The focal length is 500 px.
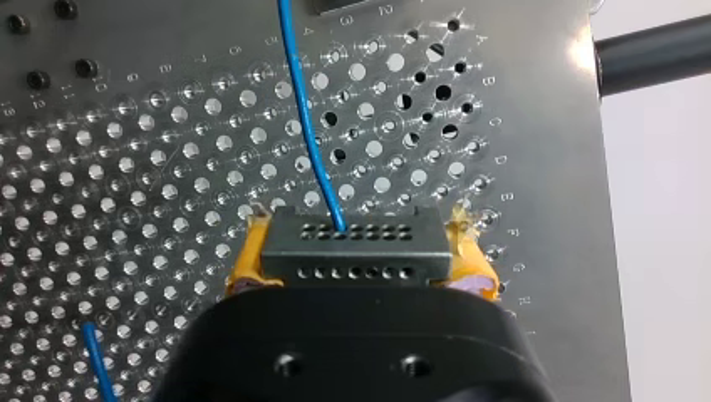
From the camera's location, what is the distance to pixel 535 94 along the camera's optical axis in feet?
0.816

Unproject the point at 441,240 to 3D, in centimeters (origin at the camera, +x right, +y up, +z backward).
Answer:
(2.0, -0.8, -11.7)

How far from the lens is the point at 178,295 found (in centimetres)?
30.6

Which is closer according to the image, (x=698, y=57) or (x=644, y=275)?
(x=698, y=57)

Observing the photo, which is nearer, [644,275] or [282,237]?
[282,237]

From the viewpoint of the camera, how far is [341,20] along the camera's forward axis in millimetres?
251

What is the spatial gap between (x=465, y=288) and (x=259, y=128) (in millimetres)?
184

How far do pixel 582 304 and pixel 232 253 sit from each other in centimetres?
19.8

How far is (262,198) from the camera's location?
283 mm

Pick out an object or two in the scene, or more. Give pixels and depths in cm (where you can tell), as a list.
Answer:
- blue cable [306,126]
- desk [126,168]: 29.0 cm
- connector [351,240]: 11.7 cm

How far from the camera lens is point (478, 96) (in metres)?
0.252

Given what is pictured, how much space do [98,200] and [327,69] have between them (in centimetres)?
15.7

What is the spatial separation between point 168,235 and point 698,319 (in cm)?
31.6

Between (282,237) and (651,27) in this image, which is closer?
(282,237)

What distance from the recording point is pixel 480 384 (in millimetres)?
69

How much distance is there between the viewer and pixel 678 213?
291 mm

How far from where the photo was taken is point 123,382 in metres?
0.329

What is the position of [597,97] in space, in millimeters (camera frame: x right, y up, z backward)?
(119, 53, -246)
